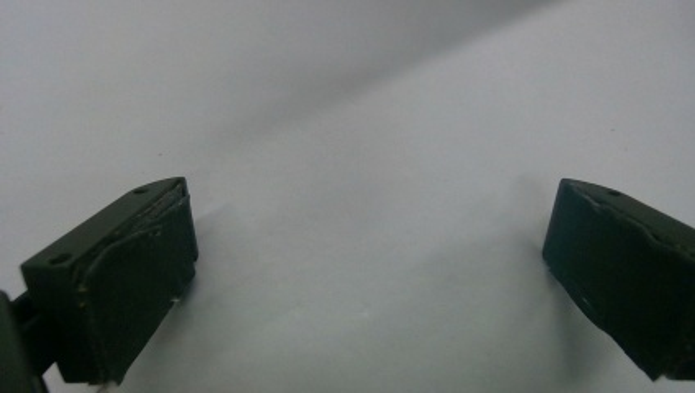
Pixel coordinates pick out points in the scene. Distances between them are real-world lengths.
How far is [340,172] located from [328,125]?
0.015 m

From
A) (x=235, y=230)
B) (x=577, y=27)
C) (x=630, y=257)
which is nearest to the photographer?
(x=630, y=257)

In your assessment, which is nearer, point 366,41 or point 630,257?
point 630,257

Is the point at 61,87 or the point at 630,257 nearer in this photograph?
the point at 630,257

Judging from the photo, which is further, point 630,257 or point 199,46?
point 199,46

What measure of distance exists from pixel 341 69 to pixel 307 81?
11mm

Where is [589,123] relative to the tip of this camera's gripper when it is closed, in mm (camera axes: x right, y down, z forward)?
(69, -26, 4)

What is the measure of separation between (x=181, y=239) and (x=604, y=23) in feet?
0.497

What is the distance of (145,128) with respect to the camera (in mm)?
101

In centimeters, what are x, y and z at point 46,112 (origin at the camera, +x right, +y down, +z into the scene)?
(-8.7, -2.4, 10.2)

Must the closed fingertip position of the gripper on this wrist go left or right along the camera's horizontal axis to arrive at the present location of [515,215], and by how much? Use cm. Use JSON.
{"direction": "right", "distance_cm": 3.5}

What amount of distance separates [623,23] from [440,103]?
0.082 metres

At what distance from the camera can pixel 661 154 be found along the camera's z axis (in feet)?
0.372

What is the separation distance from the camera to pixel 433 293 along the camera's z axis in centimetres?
9.6

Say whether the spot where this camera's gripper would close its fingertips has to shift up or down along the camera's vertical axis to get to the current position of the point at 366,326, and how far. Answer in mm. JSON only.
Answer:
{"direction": "down", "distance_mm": 32}

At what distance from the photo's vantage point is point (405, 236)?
8.9cm

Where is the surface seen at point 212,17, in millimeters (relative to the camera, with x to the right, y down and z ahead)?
(-45, -60, 118)

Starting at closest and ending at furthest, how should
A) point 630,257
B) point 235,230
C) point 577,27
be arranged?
point 630,257
point 235,230
point 577,27

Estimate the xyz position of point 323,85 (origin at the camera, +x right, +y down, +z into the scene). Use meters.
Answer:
(-0.007, -0.032, 0.104)

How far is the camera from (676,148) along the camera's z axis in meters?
0.114

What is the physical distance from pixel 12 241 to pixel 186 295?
4.7cm

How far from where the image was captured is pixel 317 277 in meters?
0.094

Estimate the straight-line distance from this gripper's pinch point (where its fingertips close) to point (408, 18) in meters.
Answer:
0.063

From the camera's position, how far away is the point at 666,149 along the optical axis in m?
0.114

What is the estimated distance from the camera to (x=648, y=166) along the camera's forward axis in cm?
11.2

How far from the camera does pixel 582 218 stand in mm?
76
